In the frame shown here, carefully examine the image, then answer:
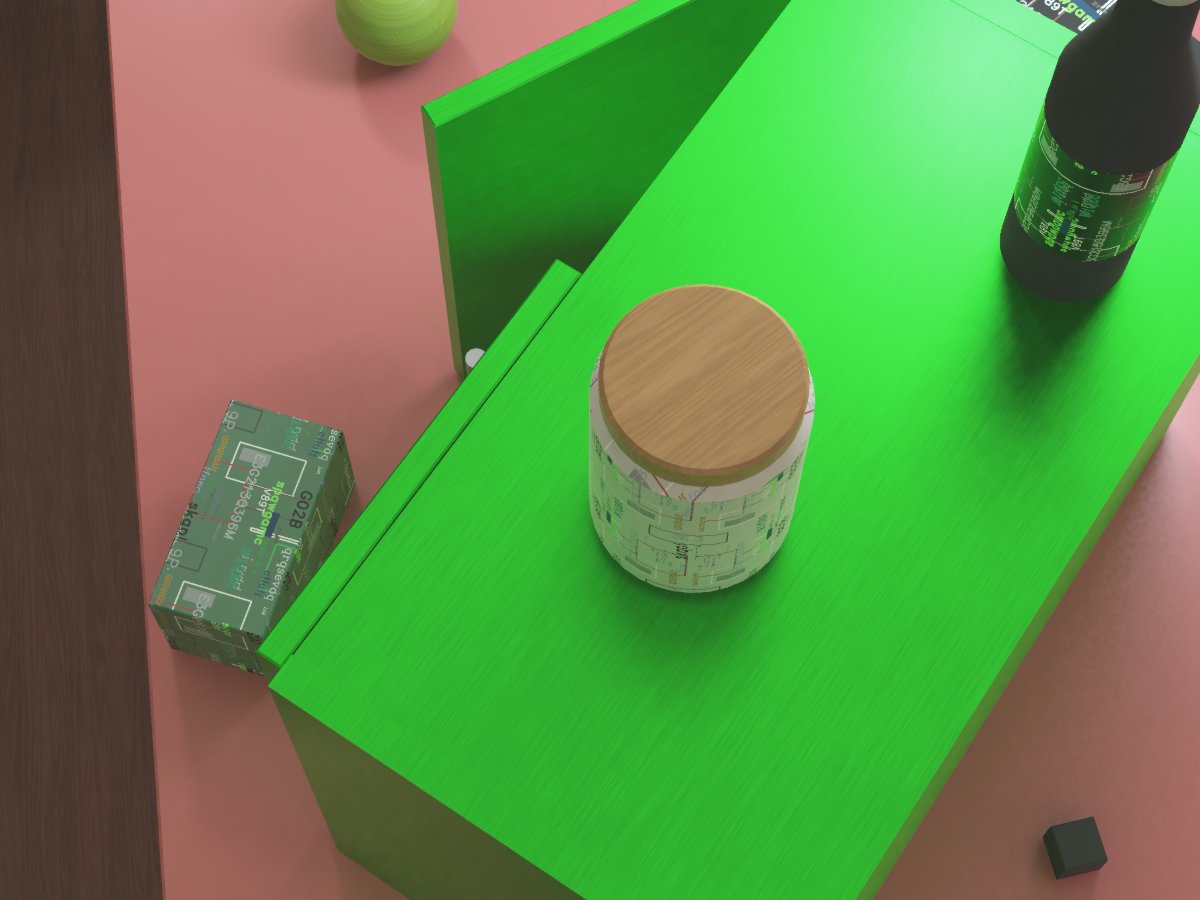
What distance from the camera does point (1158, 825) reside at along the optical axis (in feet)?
4.114

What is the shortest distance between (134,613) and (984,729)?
1.172 meters

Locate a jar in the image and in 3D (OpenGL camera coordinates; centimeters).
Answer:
(698, 437), at (3.8, 0.5, -88.3)

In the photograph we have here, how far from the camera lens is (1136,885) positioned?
4.071ft

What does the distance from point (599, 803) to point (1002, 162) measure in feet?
1.187

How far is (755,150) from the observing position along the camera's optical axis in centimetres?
108.3

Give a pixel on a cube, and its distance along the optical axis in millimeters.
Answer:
(1075, 848), 1224 millimeters

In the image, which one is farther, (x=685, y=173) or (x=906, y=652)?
(x=685, y=173)

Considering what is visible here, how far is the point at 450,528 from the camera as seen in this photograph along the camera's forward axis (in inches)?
39.62

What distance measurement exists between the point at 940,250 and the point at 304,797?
18.48 inches

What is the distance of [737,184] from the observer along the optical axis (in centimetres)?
107.6

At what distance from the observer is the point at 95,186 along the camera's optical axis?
2.428 m

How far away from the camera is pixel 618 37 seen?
3.637 feet

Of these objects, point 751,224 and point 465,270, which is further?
point 465,270

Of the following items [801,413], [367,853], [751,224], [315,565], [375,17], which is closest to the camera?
[801,413]

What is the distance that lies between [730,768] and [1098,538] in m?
0.414

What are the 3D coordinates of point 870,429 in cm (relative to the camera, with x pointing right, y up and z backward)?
(12.1, 0.9, -102.6)

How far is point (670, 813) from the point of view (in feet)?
3.137

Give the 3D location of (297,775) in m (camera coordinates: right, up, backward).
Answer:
(-0.166, -0.179, -1.264)
